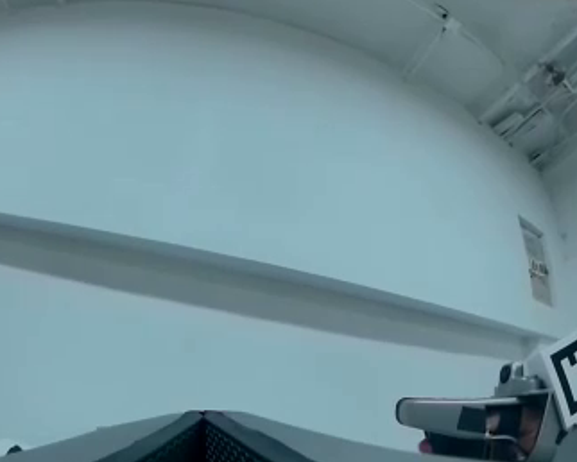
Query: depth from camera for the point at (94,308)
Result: Around 73.8 centimetres.
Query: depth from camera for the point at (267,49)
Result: Around 139.3 centimetres.
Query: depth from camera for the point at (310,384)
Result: Around 92.5 centimetres.
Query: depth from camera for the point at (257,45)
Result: Around 138.1 centimetres.
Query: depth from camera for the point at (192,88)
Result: Around 108.8 centimetres.
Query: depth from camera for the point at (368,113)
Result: Around 142.4 centimetres.
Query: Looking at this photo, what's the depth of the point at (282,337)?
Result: Around 95.5 centimetres.
